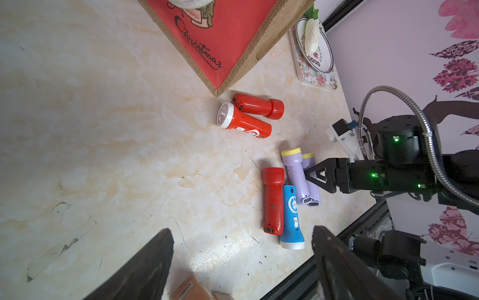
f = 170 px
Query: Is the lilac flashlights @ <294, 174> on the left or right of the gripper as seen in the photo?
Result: Right
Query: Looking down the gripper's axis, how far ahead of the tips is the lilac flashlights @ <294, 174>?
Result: Approx. 253 mm
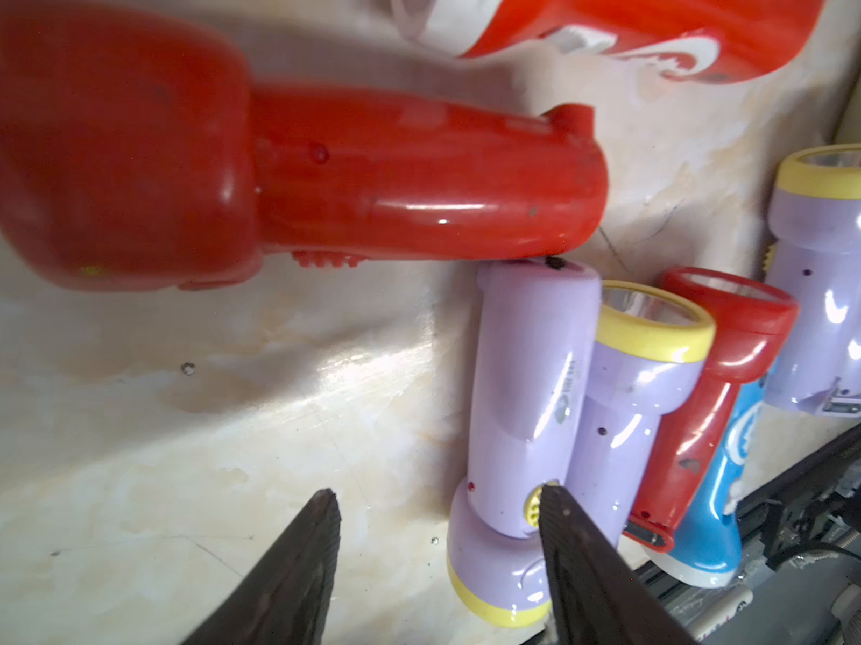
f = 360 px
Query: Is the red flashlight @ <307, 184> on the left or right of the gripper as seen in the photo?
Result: Left
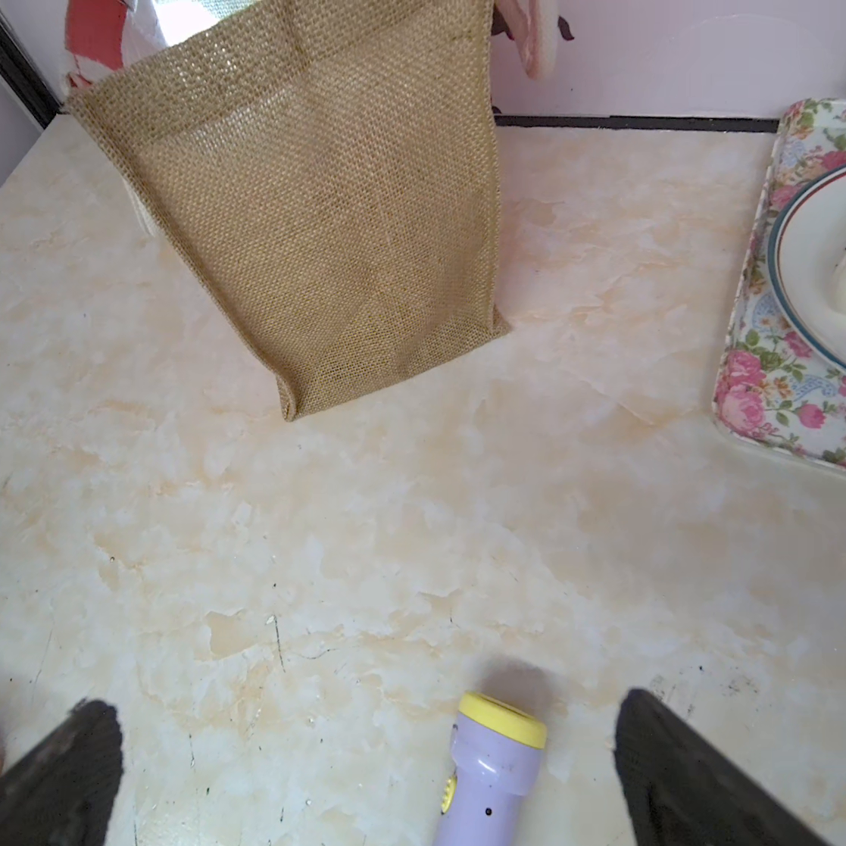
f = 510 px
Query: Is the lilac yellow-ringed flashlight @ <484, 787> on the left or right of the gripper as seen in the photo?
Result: Right
